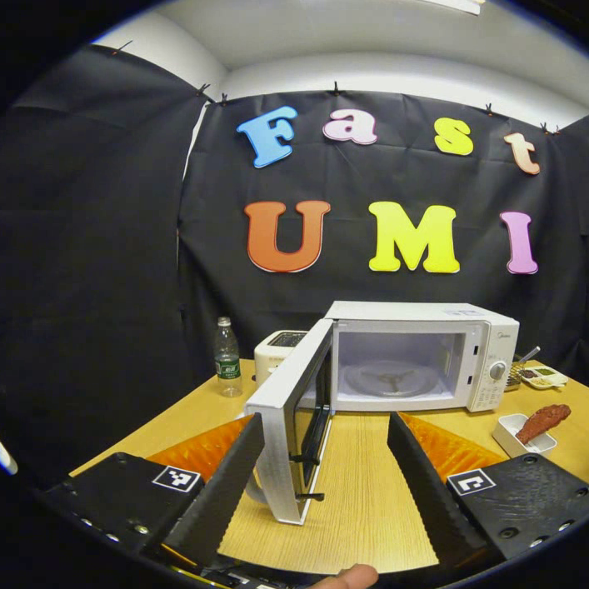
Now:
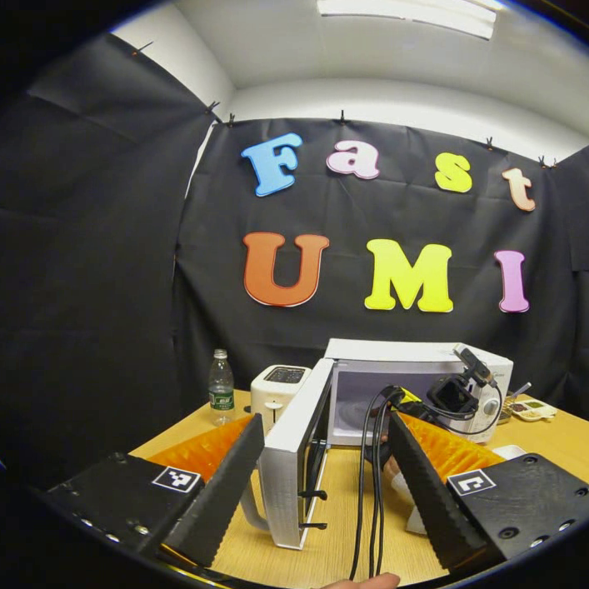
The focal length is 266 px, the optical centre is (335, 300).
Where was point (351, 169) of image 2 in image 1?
[349, 136]
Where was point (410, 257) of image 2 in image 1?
[413, 219]
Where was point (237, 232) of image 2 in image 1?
[238, 204]
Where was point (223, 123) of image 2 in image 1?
[216, 103]
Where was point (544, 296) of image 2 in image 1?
[553, 259]
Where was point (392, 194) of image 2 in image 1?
[392, 158]
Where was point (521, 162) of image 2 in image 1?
[523, 128]
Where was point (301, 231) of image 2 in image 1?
[301, 198]
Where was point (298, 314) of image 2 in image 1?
[303, 279]
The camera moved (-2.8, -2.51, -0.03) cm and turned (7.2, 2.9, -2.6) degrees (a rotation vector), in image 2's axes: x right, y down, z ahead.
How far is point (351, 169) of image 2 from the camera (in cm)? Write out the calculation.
Match in image 1: (349, 136)
Lens distortion: too large to triangulate
Depth ≈ 97.6 cm
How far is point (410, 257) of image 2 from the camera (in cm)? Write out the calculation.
Match in image 1: (413, 219)
Lens distortion: too large to triangulate
Depth ≈ 97.2 cm
